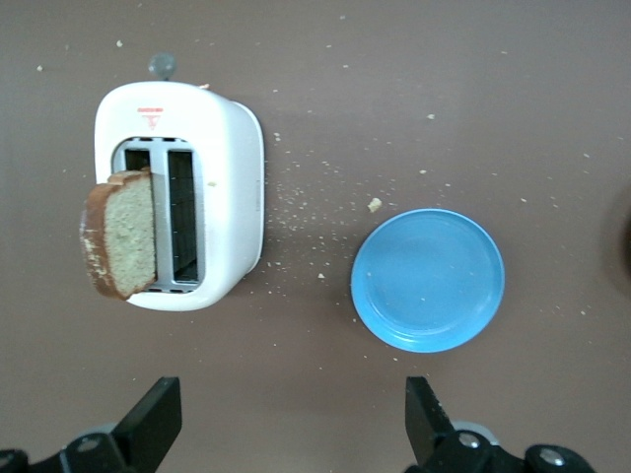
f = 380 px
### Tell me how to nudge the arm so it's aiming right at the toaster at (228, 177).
3.0 inches to the left, 4.1 inches up

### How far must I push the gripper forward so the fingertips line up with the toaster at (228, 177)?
8.0 inches

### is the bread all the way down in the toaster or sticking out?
It's sticking out of the toaster.

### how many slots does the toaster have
Two slots

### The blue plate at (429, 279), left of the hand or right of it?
right

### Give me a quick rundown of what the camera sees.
A white toaster lies on a brownish-grey surface with a slice of bread at its left-hand slot, and a round blue plate is to its right. Crumbs are scattered over the surface, mostly between the two. Two black gripper fingers show at the bottom edge, and there's a dark patch at the right edge.

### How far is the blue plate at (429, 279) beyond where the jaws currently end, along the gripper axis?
13.9 inches

